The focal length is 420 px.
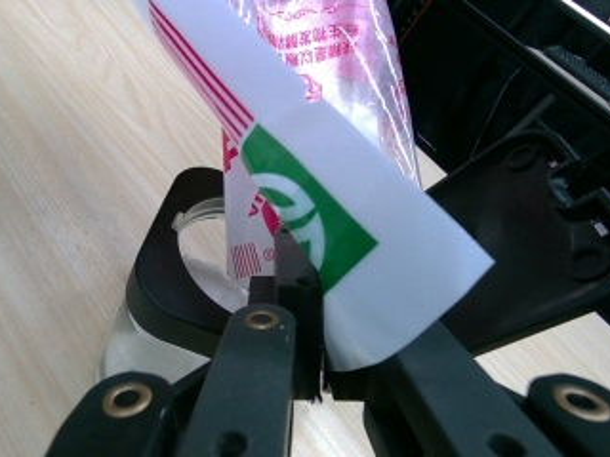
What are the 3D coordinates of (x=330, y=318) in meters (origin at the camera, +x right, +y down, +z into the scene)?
(0.005, 0.017, 0.078)

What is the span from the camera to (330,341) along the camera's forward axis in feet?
0.26

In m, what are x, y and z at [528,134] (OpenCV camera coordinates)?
(0.075, -0.032, 0.143)

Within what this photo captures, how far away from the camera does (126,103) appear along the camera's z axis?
298 mm

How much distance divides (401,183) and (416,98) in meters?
1.95

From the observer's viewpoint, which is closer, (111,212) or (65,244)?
(65,244)

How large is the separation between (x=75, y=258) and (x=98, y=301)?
0.03 m

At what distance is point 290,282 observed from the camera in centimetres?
8.1

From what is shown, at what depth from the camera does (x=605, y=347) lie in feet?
1.46

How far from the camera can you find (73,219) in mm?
211

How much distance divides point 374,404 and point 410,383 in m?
0.02

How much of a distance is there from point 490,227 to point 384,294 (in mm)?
79

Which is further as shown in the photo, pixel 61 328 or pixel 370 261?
pixel 61 328

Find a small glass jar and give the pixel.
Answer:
[143,334]

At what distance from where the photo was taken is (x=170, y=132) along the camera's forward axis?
302 millimetres

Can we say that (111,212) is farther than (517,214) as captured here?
Yes

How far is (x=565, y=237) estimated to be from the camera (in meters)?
0.12

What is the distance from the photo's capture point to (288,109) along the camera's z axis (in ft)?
0.27
